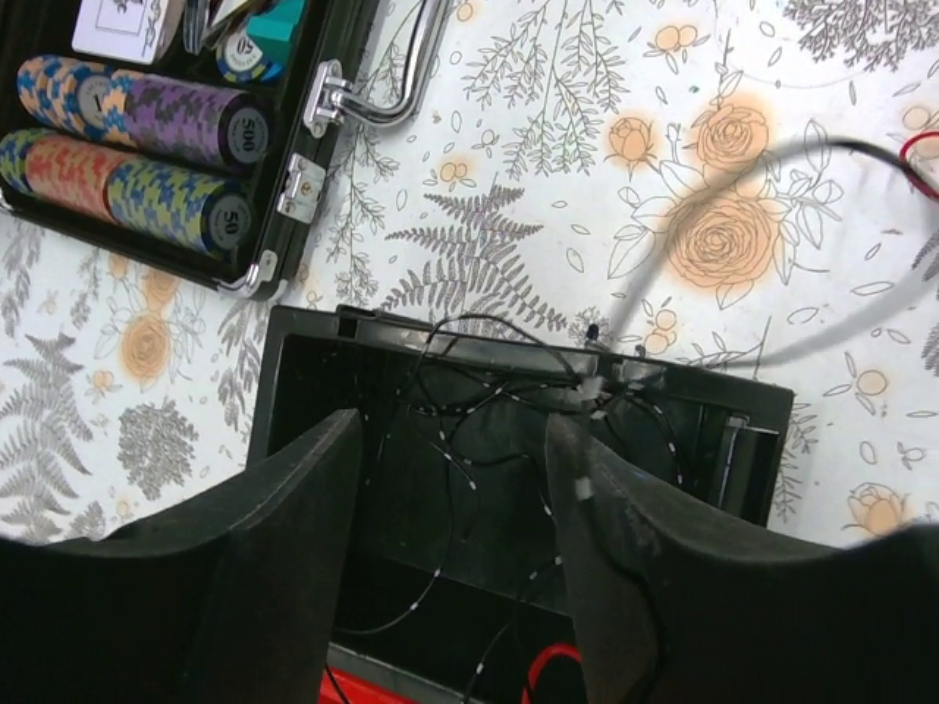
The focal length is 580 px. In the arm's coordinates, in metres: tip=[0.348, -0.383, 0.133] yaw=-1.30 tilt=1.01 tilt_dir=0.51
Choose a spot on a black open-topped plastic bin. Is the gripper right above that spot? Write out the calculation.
Black open-topped plastic bin: at (349, 358)
Where the gripper would land: (544, 420)
Error right in the image ~ -0.069 m
Error up in the image ~ 0.025 m
Image right, in the arm's axes = (cos(yaw), sin(yaw)) = (cos(-1.30), sin(-1.30)) = (0.267, -0.964)
Image up, in the arm's axes = (-sin(yaw), cos(yaw)) = (0.964, 0.267)
Move = error right * image right + error up * image up = -0.069 * (0.267, -0.964) + 0.025 * (0.964, 0.267) = (0.006, 0.073) m
Goal = tip + move = (0.348, -0.383) + (0.006, 0.073) = (0.354, -0.310) m
Length of the move = sqrt(0.006**2 + 0.073**2) = 0.073 m
Lined up (within 0.02 m)? 0.073 >= 0.02, so no
